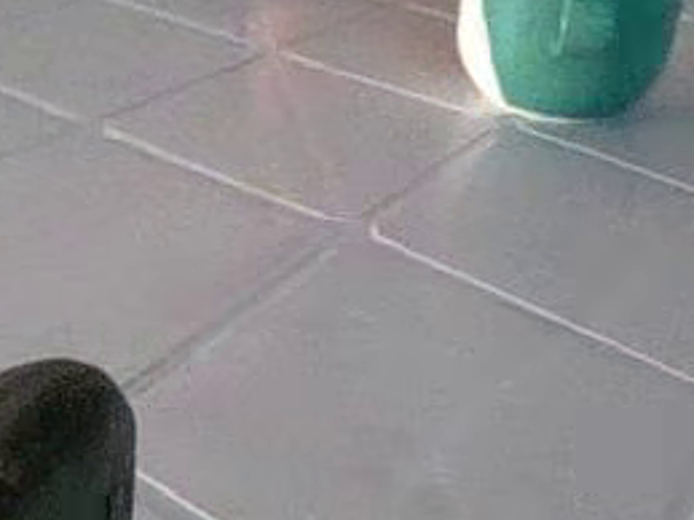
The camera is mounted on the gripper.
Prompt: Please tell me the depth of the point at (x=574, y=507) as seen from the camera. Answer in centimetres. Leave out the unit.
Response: 18.9

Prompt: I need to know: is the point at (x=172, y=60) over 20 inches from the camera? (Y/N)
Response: N.

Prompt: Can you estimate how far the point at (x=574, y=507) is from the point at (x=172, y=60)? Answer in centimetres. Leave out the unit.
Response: 25.3

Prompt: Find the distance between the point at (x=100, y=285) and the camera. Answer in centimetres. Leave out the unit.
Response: 24.8

